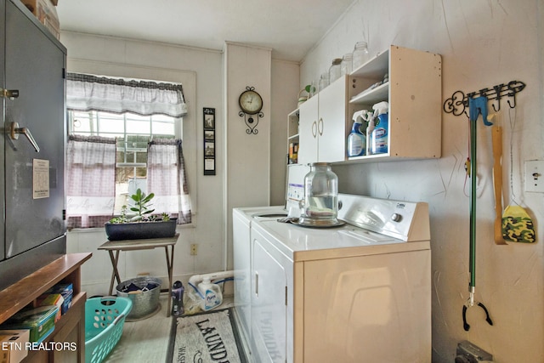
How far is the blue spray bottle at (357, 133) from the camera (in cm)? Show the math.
Endpoints: (359, 110), (355, 156)
True size ≈ 25.8 cm
Apparent size = √((359 − 355)² + (156 − 110)²) = 46 px
Focal length ≈ 260 px
Distance = focal length × true size / apparent size = 260 × 25.8 / 46 = 145.8 cm
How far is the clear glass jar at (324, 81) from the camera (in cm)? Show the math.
Endpoints: (324, 72), (323, 89)
True size ≈ 12.9 cm
Apparent size = √((324 − 323)² + (89 − 72)²) = 17 px
Distance = focal length × true size / apparent size = 260 × 12.9 / 17 = 197.3 cm
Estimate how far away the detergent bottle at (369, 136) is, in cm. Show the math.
Endpoints: (372, 112), (367, 155)
True size ≈ 23.0 cm
Apparent size = √((372 − 367)² + (155 − 112)²) = 43 px
Distance = focal length × true size / apparent size = 260 × 23.0 / 43 = 139.1 cm
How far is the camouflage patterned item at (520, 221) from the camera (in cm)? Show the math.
Endpoints: (518, 205), (518, 242)
True size ≈ 13.7 cm
Apparent size = 242 − 205 = 37 px
Distance = focal length × true size / apparent size = 260 × 13.7 / 37 = 96.3 cm
